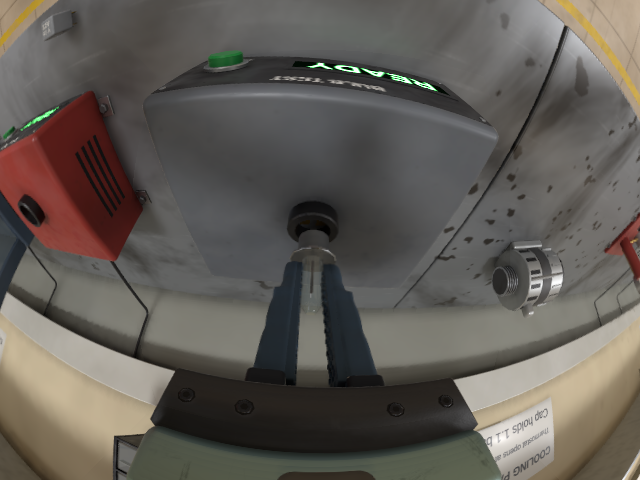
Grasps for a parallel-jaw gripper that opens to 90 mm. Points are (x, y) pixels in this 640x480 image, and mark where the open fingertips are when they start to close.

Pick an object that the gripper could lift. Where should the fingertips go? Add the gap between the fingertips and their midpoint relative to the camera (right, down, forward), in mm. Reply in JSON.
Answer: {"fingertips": [[60, 41], [75, 0]], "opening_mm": 56, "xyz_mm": [-279, -241, 71]}

